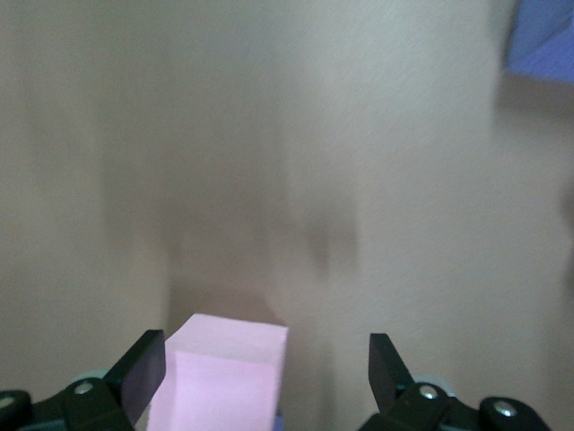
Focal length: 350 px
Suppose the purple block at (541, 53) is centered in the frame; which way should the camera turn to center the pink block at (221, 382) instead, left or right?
left
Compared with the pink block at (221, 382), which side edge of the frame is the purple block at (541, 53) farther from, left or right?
left
